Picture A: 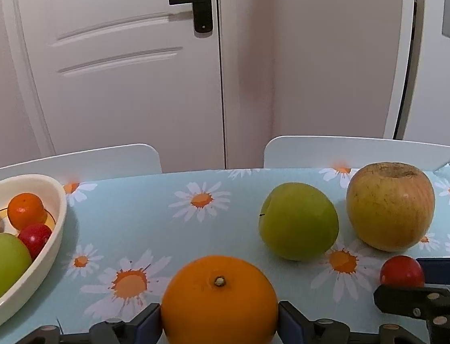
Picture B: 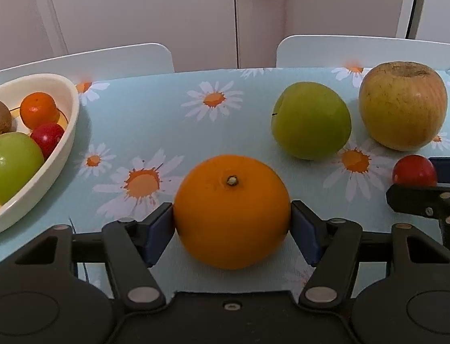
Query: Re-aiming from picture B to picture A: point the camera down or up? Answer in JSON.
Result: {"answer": "up"}
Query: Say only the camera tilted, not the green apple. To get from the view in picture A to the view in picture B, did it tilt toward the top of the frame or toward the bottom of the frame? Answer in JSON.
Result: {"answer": "toward the bottom of the frame"}
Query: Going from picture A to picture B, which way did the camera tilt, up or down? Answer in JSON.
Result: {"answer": "down"}
